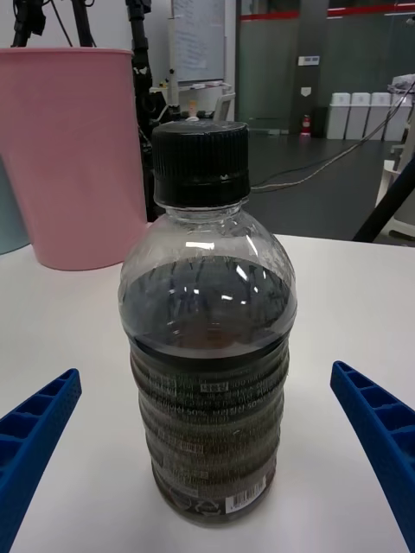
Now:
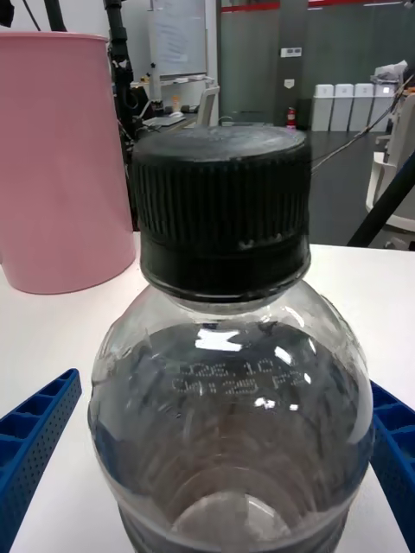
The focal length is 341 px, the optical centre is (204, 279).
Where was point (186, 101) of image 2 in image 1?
[202, 106]
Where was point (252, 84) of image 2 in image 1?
[269, 91]
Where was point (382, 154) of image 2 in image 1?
[393, 162]
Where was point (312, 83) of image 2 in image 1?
[329, 91]
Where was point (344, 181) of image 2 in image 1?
[357, 189]
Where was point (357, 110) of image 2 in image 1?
[373, 118]
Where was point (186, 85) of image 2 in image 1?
[202, 90]
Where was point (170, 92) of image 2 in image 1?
[187, 98]
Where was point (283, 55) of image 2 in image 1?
[300, 63]
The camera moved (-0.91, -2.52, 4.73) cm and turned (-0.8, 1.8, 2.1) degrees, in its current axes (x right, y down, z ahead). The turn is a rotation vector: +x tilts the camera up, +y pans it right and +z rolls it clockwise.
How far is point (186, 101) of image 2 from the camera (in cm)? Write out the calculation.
In image 1: (202, 106)
Lens distortion: small
With the camera's turn undone = (202, 106) rotated by (0.8, -1.8, -2.1) degrees = (185, 100)
Parallax in x = 185 - 186 = -1 px, too small to triangulate
Depth ≈ 385.2 cm
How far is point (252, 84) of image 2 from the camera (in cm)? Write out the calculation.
In image 1: (269, 91)
Lens distortion: small
With the camera's turn undone = (269, 91) rotated by (0.8, -1.8, -2.1) degrees = (251, 84)
Parallax in x = 251 - 252 = -1 px, too small to triangulate
Depth ≈ 589.9 cm
